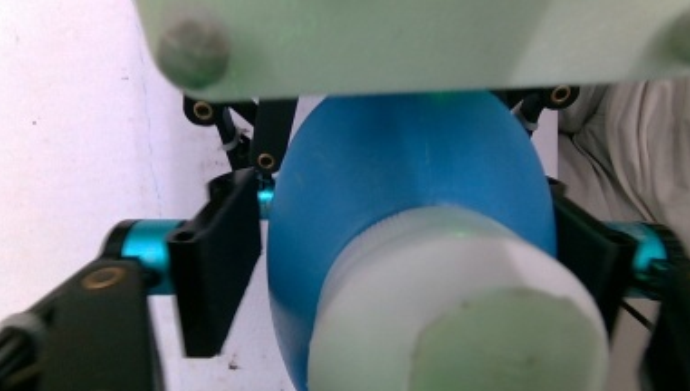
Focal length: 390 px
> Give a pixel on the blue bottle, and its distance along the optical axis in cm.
397,178, 7.4 centimetres
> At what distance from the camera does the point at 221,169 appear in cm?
28.6
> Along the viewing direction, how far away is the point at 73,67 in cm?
27.1
